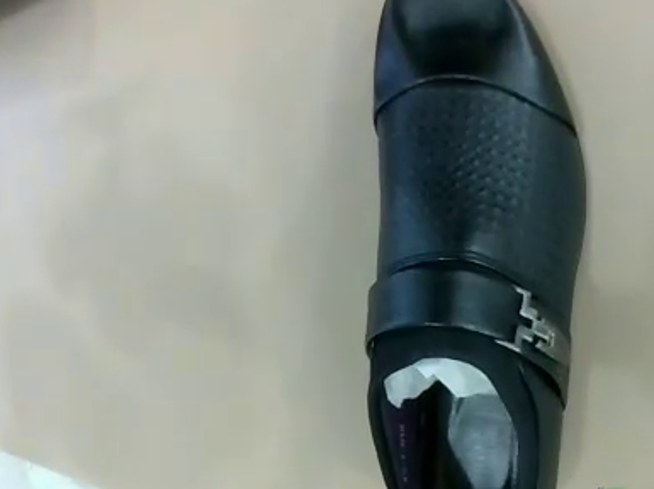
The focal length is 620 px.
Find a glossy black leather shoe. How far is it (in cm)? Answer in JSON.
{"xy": [479, 148], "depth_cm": 23.0}
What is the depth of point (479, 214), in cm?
22.6
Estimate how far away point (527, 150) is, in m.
0.232
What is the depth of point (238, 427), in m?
0.379
